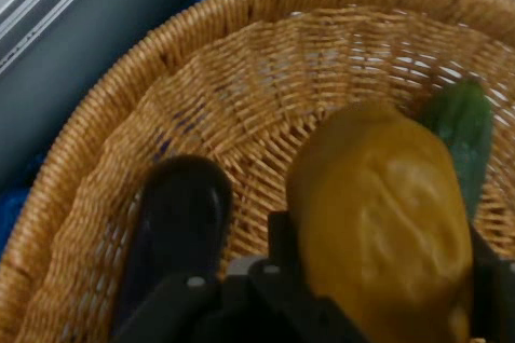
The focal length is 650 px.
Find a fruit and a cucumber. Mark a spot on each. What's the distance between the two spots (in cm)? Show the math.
Fruit: at (382, 224), depth ≈ 14.7 cm
Cucumber: at (463, 128), depth ≈ 27.2 cm
Offset across the image ≈ 6.1 cm
Depth offset = 27.2 - 14.7 = 12.5 cm
Total distance = √(offset across the image² + depth offset²) = √(6.1² + 12.5²) = 13.9 cm
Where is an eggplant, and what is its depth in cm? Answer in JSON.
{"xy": [172, 216], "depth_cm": 24.7}
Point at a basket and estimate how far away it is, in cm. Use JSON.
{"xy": [236, 96], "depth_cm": 28.1}
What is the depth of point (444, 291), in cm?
14.2
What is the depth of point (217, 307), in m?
0.133
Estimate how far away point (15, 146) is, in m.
0.502
